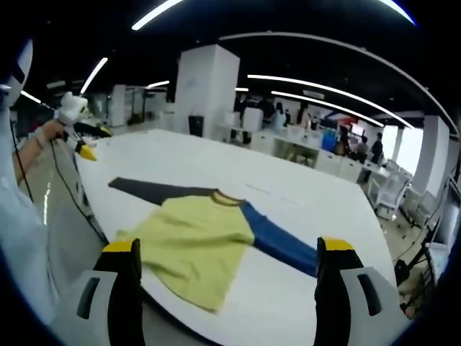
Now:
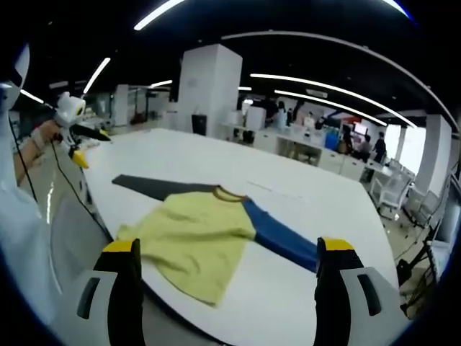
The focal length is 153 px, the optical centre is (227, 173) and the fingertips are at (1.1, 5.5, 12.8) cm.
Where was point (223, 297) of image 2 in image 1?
[223, 303]
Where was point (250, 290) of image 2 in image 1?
[249, 296]
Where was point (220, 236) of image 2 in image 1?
[219, 242]
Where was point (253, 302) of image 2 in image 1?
[253, 308]
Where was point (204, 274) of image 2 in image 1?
[203, 281]
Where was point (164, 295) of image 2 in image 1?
[164, 302]
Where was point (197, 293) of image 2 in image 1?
[197, 300]
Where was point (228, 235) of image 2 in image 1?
[227, 240]
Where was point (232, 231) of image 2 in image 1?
[231, 236]
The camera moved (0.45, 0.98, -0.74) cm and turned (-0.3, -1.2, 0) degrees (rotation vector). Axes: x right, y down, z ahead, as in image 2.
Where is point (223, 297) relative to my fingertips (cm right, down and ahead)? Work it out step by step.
Same point in image 1: (223, 303)
Lens distortion: too large to triangulate
Estimated depth ≈ 22.1 cm
Right of the camera ≈ -0.8 cm
Down from the camera ≈ 23.8 cm
From the fingertips = (right, down, depth) - fingertips = (-0.8, 23.8, 22.1) - (1.1, 5.5, 12.8) = (-1.9, 18.3, 9.3) cm
If I closed now, would that point be between the fingertips? no
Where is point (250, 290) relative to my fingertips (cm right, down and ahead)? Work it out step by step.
Same point in image 1: (249, 296)
Lens distortion: too large to triangulate
Estimated depth ≈ 23.9 cm
Right of the camera ≈ 4.5 cm
Down from the camera ≈ 23.5 cm
From the fingertips = (right, down, depth) - fingertips = (4.5, 23.5, 23.9) - (1.1, 5.5, 12.8) = (3.4, 18.0, 11.1) cm
If I closed now, would that point be between the fingertips? no
